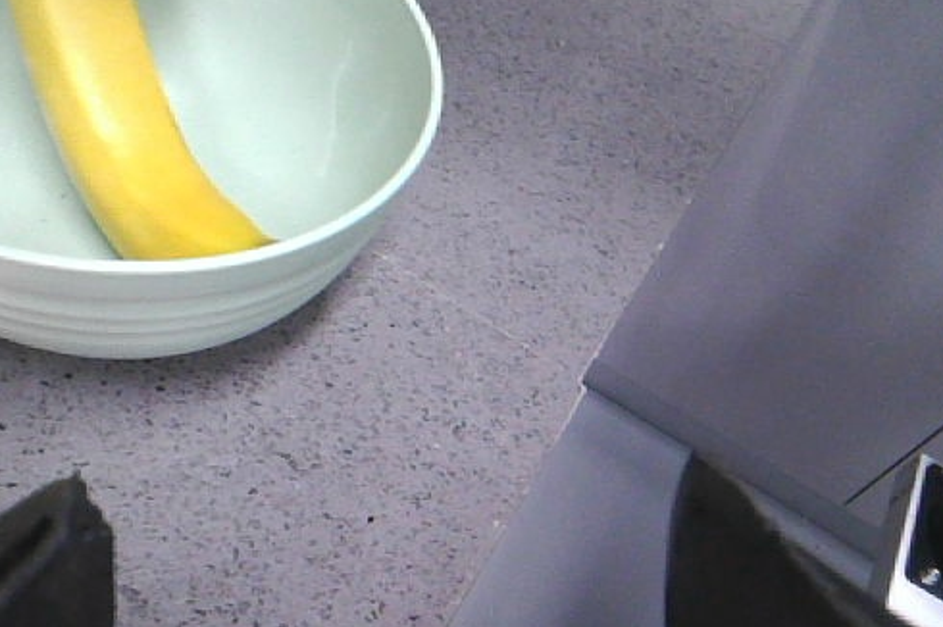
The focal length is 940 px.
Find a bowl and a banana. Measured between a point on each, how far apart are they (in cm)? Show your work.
Bowl: pixel (293, 47), depth ≈ 35.8 cm
Banana: pixel (135, 172), depth ≈ 31.2 cm
Gap in the image plane ≈ 7.2 cm
Depth gap = 35.8 − 31.2 = 4.6 cm
Distance = √(gap in the image plane² + depth gap²) = √(7.2² + 4.6²) = 8.5 cm
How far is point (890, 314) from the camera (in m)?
0.978
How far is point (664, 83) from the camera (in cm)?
50.0
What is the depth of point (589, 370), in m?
0.380
